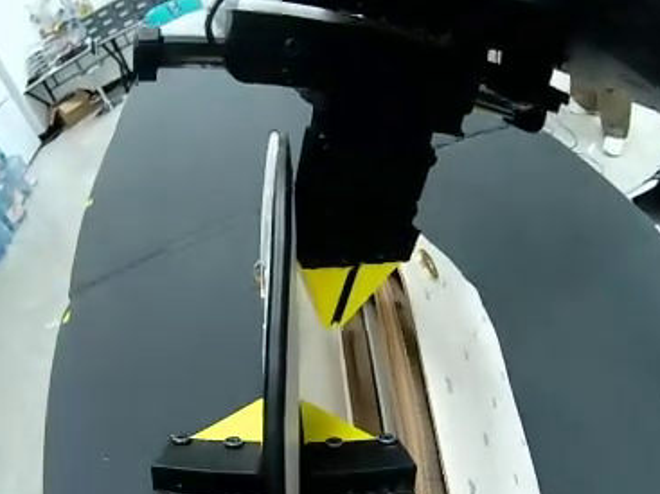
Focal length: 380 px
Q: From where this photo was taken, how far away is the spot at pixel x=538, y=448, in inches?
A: 9in
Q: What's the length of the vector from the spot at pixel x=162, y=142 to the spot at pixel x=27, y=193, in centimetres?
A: 329cm
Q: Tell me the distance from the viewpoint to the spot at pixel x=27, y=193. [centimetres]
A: 277cm
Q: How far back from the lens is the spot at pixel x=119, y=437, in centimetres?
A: 28cm
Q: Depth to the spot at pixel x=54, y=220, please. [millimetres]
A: 2329mm
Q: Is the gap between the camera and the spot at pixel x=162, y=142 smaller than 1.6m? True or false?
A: true
